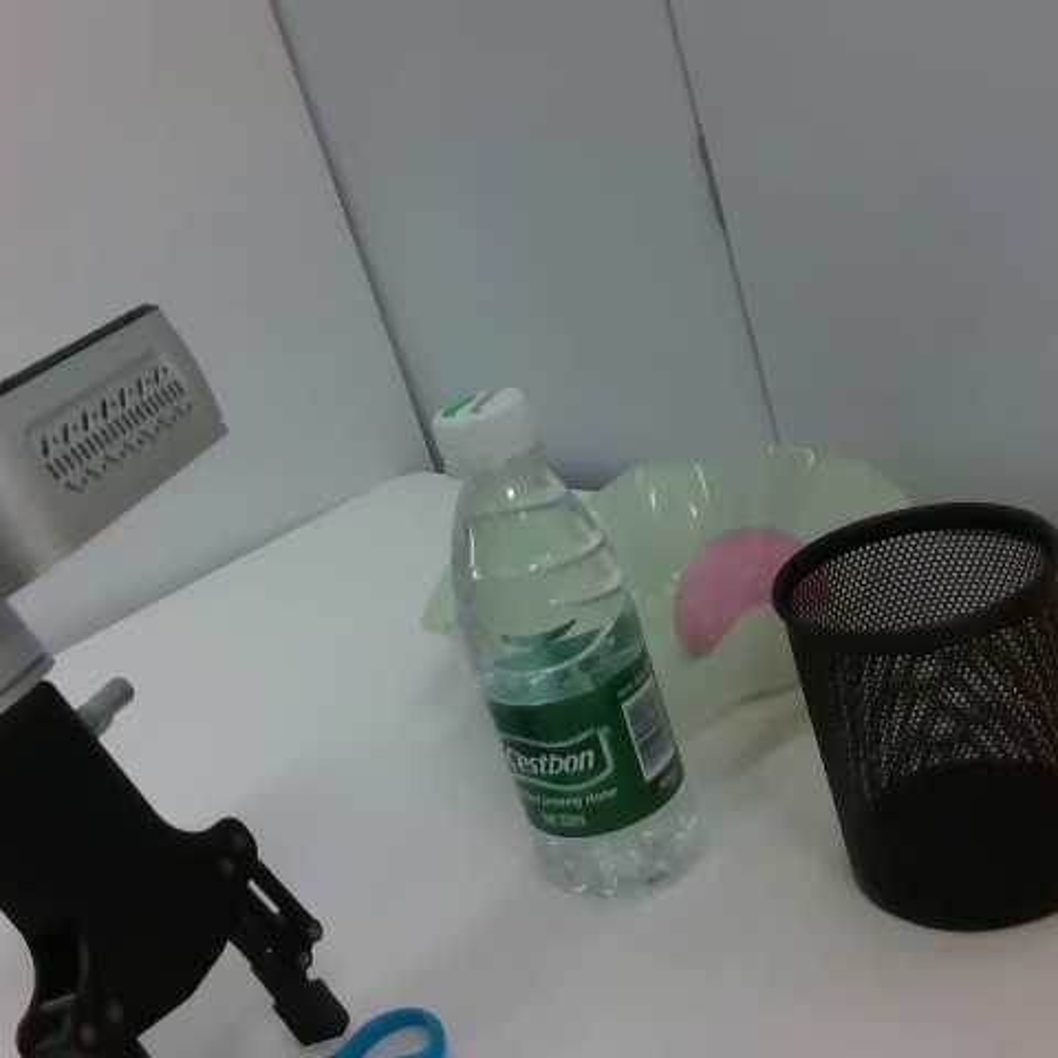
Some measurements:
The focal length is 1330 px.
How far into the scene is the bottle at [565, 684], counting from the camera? Approximately 43.7 centimetres.
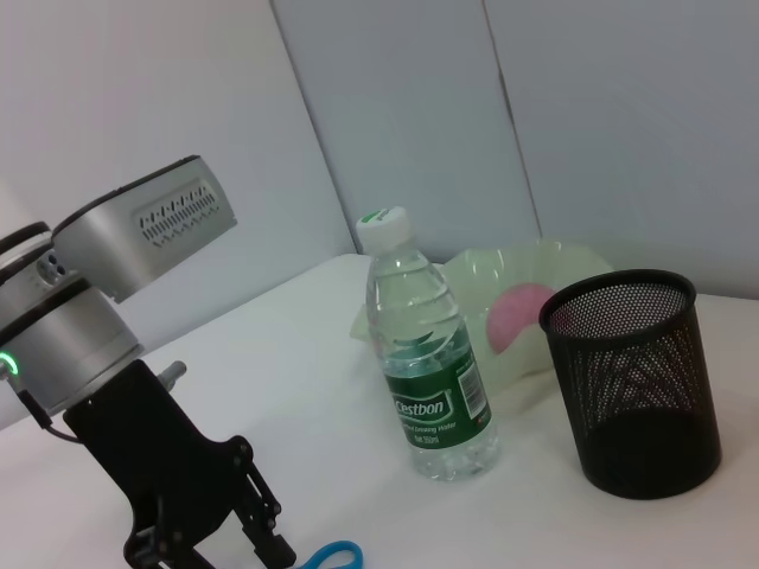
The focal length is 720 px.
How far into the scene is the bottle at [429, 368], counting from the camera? Approximately 43.6 centimetres.
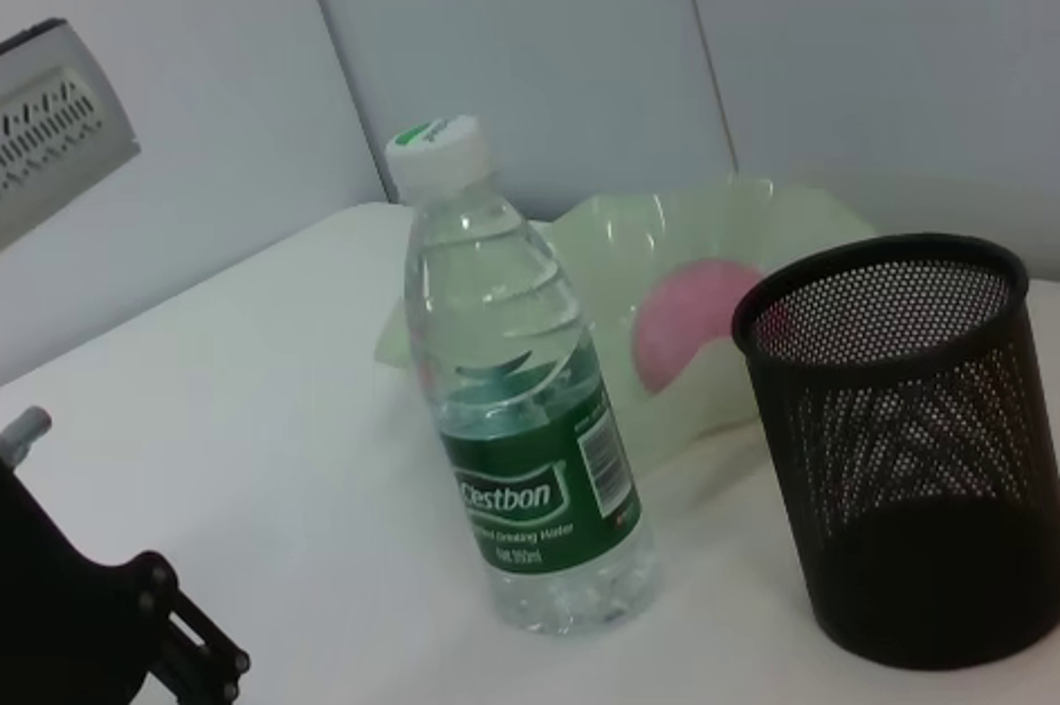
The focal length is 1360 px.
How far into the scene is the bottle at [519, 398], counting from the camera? Approximately 43.4 centimetres.
